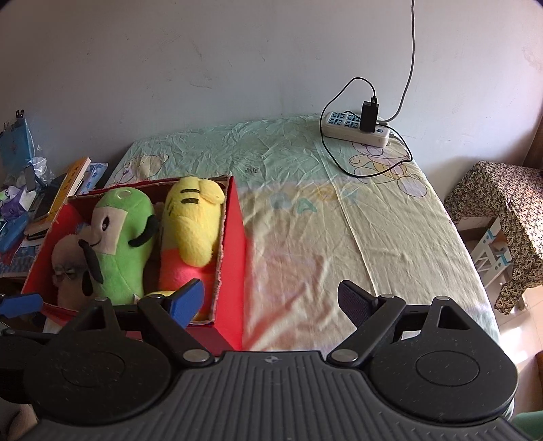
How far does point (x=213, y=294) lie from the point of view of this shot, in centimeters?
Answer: 20.2 centimeters.
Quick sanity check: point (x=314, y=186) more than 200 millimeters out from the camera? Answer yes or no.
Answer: Yes.
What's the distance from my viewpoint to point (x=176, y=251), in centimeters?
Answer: 22.9 centimeters.
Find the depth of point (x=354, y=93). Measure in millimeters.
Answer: 628 millimeters.
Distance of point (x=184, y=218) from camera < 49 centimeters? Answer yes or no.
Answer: Yes.
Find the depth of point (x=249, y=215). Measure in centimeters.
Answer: 43.4 centimeters.
